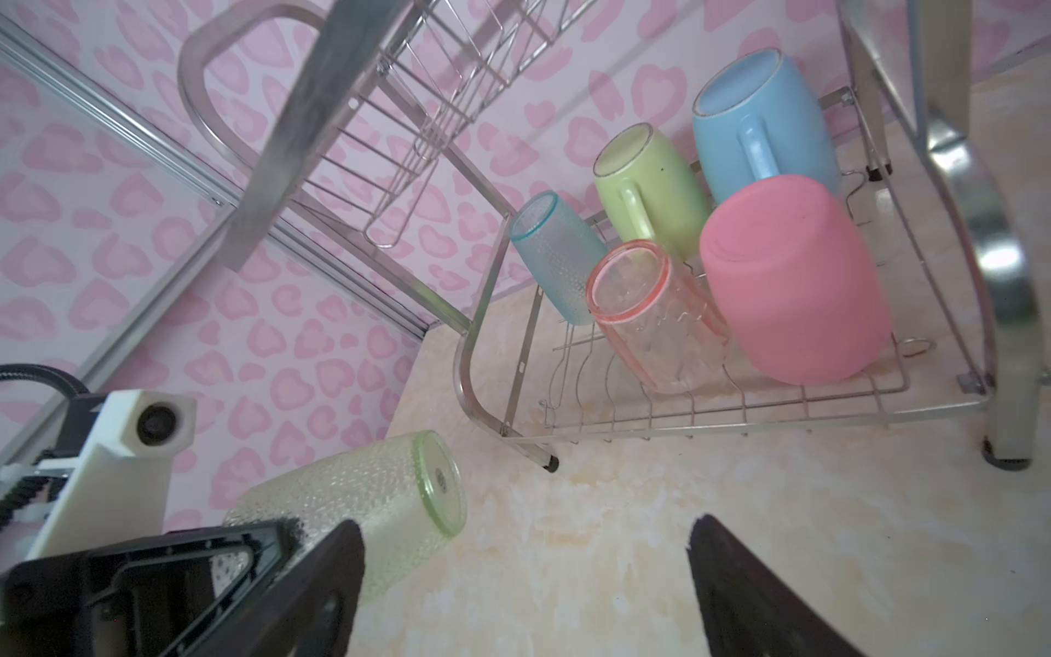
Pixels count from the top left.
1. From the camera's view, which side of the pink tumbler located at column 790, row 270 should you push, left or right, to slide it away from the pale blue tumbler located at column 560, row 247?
Left
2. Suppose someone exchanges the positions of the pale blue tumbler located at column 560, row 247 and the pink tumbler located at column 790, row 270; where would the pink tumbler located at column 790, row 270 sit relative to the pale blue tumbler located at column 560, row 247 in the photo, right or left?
Left
